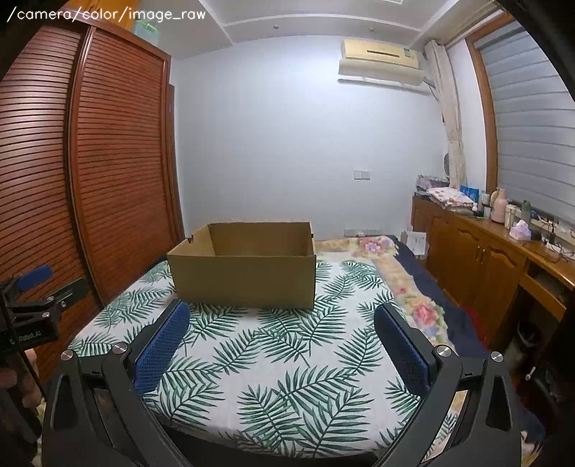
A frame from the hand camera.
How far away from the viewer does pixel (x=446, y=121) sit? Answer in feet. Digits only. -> 4.8
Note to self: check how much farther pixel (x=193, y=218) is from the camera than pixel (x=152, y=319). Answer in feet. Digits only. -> 6.7
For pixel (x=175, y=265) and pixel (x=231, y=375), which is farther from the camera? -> pixel (x=175, y=265)
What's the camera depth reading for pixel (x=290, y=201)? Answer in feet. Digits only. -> 7.4
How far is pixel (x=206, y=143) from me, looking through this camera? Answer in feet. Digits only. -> 6.9
